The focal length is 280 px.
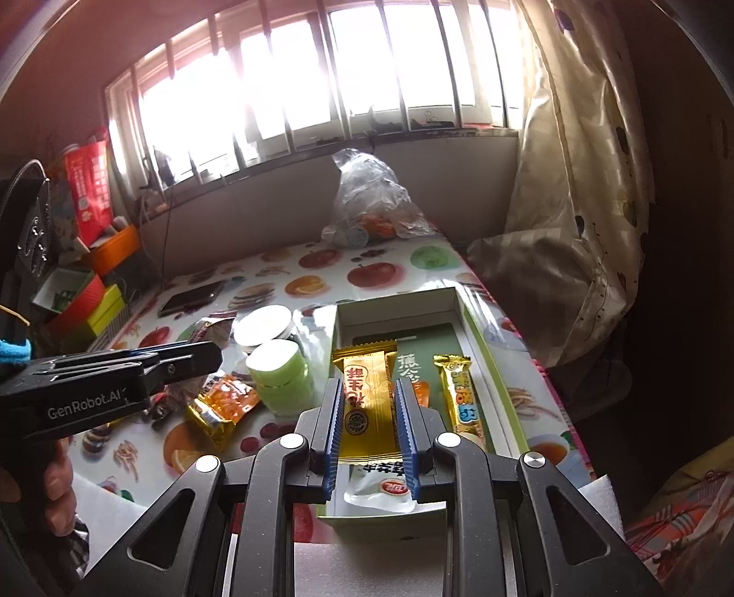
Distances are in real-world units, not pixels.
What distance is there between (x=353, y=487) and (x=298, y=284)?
0.372 metres

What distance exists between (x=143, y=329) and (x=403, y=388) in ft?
2.050

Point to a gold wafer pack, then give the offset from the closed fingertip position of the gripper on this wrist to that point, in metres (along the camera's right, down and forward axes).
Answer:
(367, 404), offset (0.000, 0.003, -0.014)

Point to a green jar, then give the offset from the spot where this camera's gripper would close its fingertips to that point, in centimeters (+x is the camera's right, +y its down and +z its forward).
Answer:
(282, 376), offset (-7.3, 1.9, 10.2)

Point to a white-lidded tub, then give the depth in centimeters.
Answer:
(264, 323), 29.8 centimeters

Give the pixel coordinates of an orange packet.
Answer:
(420, 392)

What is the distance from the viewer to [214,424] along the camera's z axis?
0.236 meters

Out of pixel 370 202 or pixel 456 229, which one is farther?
pixel 456 229

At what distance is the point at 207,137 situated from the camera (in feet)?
1.857

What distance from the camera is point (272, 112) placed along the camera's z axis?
0.563 meters

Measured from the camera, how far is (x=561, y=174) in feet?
1.636

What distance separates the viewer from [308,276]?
1.669 feet

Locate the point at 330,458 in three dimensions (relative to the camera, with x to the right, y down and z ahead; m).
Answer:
(-0.010, 0.043, 0.075)

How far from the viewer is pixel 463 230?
69.1cm

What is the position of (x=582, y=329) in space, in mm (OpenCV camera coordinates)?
(432, 33, 443)

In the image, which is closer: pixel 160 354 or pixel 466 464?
pixel 466 464

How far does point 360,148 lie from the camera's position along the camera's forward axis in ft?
1.909

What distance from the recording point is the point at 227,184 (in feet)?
2.008

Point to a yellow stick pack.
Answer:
[459, 395]

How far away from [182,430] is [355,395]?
0.270 m

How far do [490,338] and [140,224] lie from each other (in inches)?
36.86

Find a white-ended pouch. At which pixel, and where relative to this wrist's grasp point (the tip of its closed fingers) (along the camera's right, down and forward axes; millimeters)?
[378, 489], offset (8, 96, 52)
